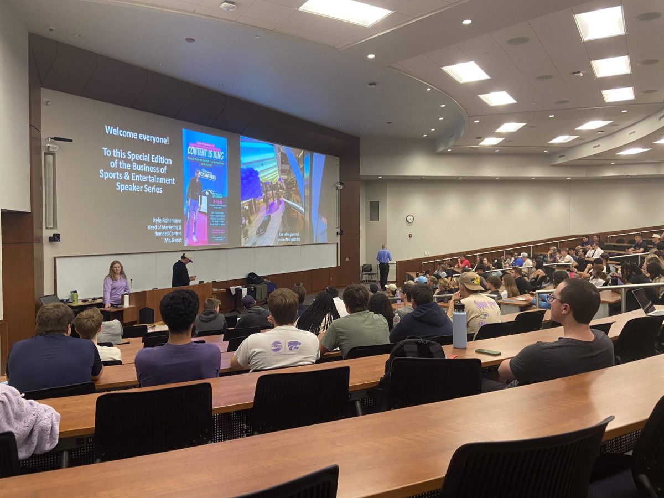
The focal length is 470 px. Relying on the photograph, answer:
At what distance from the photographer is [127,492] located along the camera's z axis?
4.10 feet

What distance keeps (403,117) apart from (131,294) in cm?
837

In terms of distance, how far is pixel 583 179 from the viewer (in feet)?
64.0

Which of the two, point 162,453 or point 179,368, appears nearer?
point 162,453

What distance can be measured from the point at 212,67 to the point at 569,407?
8.84 metres

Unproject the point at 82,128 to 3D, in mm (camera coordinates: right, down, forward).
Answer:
(-4422, -2130, 8297)

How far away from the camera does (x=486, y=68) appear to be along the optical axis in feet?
27.9

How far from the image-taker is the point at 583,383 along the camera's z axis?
7.00ft

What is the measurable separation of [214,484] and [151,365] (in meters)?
1.48

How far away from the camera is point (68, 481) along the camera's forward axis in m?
1.33

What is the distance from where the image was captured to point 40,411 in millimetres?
1771

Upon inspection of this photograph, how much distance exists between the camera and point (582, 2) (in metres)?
5.52

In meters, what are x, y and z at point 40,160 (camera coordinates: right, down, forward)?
(-4.70, -1.42, 7.54)

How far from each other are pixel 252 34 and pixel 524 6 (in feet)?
13.0

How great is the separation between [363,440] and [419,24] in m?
6.12

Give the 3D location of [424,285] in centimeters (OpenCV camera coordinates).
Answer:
(79, 31, 401)

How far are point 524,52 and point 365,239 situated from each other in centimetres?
1131

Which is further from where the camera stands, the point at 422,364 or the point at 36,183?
the point at 36,183

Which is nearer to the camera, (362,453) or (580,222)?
(362,453)

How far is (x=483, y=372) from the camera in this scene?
338cm

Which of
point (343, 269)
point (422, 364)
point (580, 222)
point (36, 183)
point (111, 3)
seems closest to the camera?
point (422, 364)

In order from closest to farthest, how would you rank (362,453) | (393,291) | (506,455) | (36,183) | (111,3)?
1. (506,455)
2. (362,453)
3. (111,3)
4. (36,183)
5. (393,291)

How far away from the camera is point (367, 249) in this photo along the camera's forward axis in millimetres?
18469
